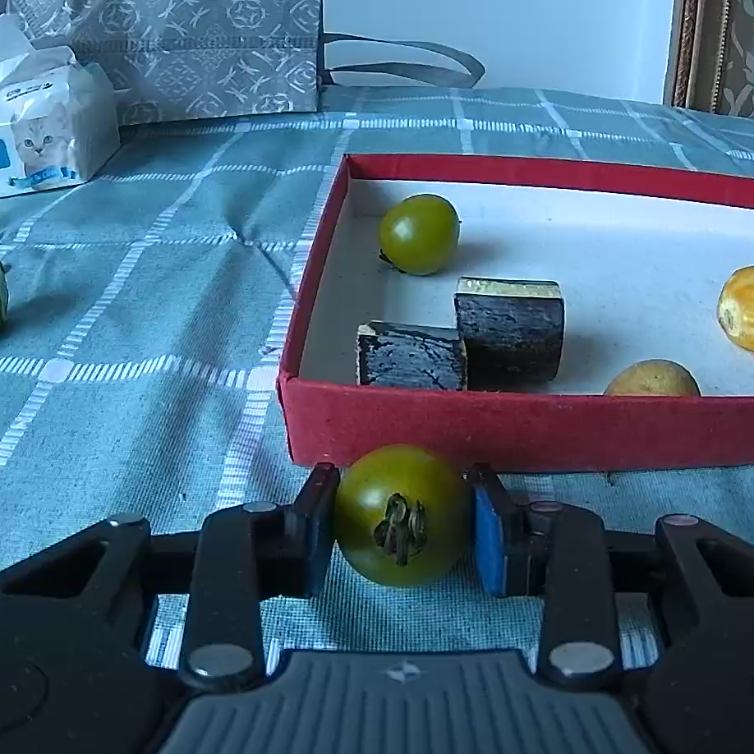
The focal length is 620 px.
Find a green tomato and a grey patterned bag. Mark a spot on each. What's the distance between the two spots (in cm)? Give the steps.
Green tomato: at (402, 502), depth: about 12.5 cm
Grey patterned bag: at (183, 46), depth: about 45.5 cm
Gap across the image: about 33.2 cm
Depth gap = 45.5 - 12.5 = 33.0 cm
Distance = sqrt(gap across the image^2 + depth gap^2) = sqrt(33.2^2 + 33.0^2) = 46.8 cm
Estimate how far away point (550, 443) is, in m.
0.168
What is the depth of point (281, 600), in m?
0.141
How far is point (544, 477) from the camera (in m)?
0.179
